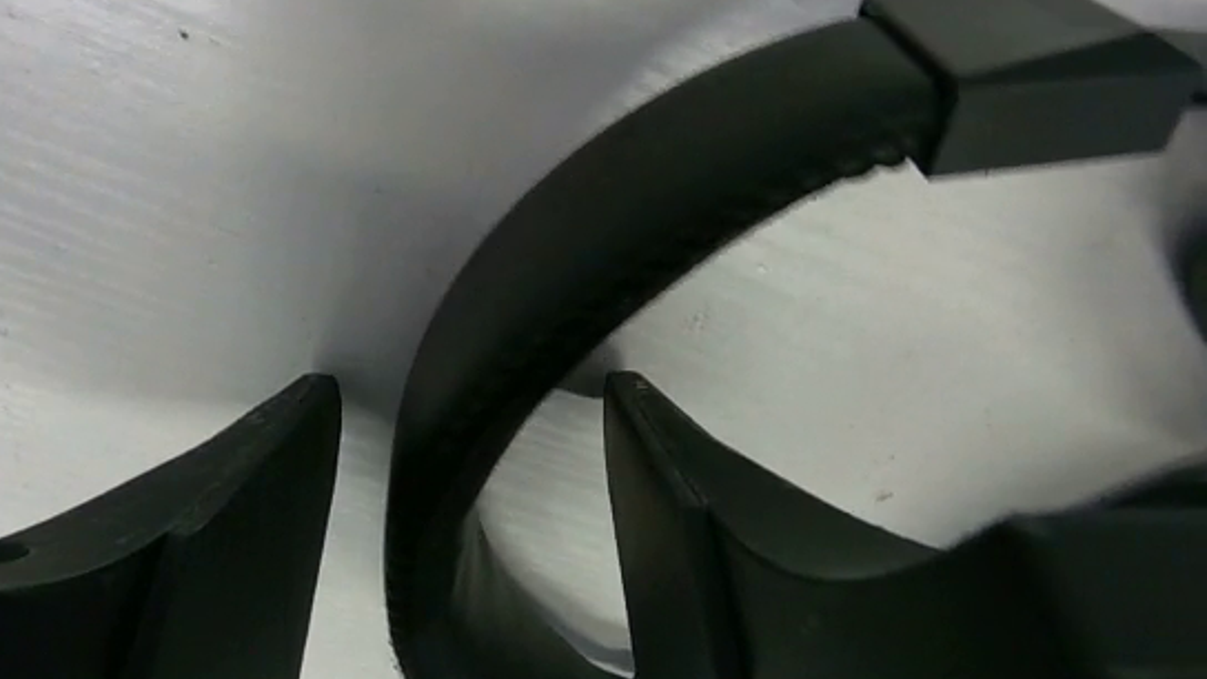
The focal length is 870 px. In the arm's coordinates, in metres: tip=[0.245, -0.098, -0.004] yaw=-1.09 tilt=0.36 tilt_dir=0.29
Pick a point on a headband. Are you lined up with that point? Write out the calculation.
Headband: pixel (675, 194)
Going straight down, the gripper lands at: (468, 388)
Error right in the image ≈ 0.024 m
Error up in the image ≈ 0.048 m
Image right, in the arm's axes = (cos(yaw), sin(yaw)) = (cos(-1.09), sin(-1.09)) = (0.462, -0.887)
Image up, in the arm's axes = (-sin(yaw), cos(yaw)) = (0.887, 0.462)
Move = error right * image right + error up * image up = 0.024 * (0.462, -0.887) + 0.048 * (0.887, 0.462) = (0.054, 0.001) m
New position = tip + move = (0.245, -0.098) + (0.054, 0.001) = (0.299, -0.097) m
Length of the move = sqrt(0.054^2 + 0.001^2) = 0.054 m
Lined up (within 0.02 m)? 0.054 >= 0.02, so no
